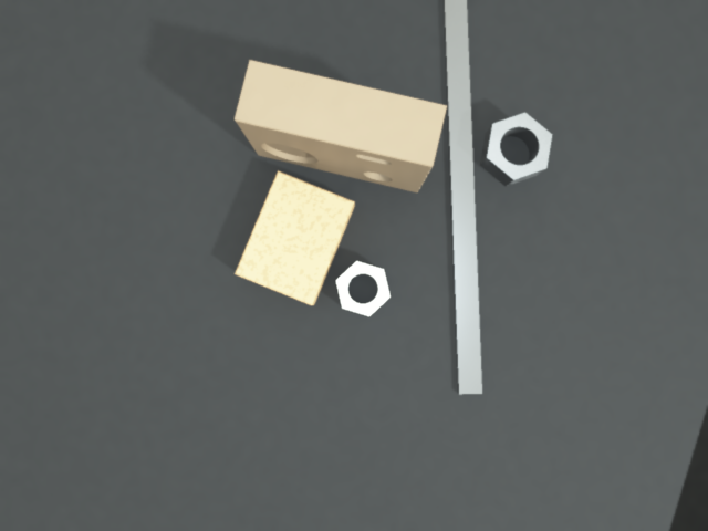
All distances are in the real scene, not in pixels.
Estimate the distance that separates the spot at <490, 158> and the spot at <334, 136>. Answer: about 92mm
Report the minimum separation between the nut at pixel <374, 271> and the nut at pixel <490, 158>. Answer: about 81mm
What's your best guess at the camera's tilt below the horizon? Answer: about 86 degrees
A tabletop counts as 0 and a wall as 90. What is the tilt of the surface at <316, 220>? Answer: about 0 degrees
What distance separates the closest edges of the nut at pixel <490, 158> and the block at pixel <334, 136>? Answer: about 30mm
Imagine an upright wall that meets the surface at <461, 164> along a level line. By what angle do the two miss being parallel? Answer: about 90 degrees
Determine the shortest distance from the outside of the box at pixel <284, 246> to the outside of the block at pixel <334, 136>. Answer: about 9mm
